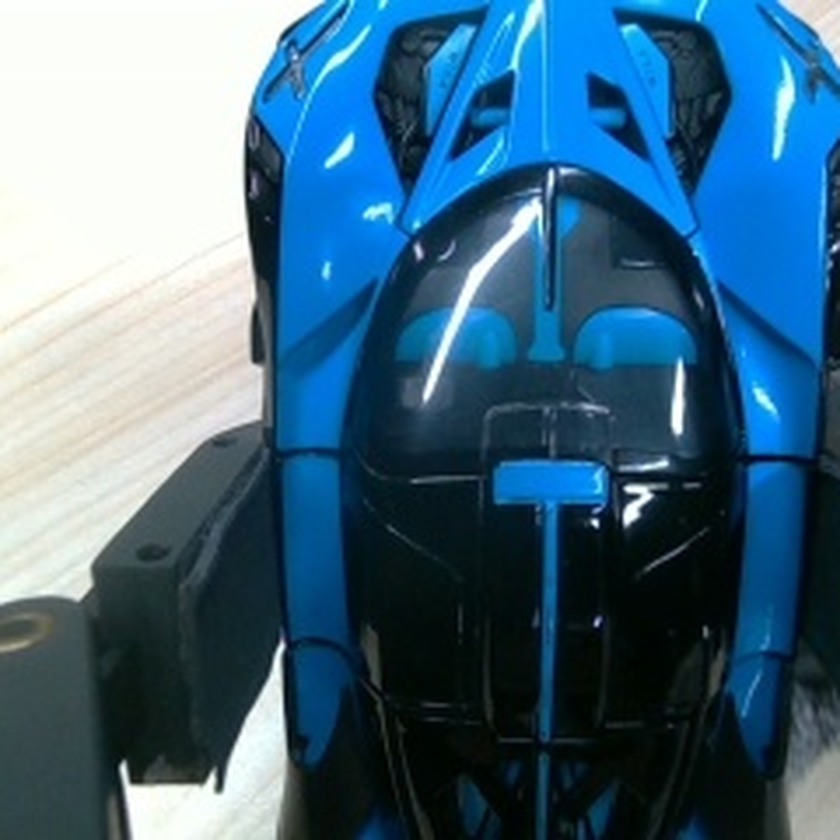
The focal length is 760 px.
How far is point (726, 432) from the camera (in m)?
0.07
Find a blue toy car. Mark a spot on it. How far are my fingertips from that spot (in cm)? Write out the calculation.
Where the fingertips would meet: at (527, 464), depth ≈ 11.2 cm
Blue toy car: at (554, 176), depth ≈ 7.5 cm
Ahead = object depth - fingertip depth = 7.5 - 11.2 = -3.7 cm
Right of the fingertips ≈ -0.1 cm
Down from the fingertips ≈ -3.1 cm
Straight-line distance = sqrt(ahead^2 + right^2 + down^2) = sqrt((-3.7)^2 + (-0.1)^2 + (-3.1)^2) = 4.8 cm
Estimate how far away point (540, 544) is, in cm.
7.0
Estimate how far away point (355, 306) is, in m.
0.08
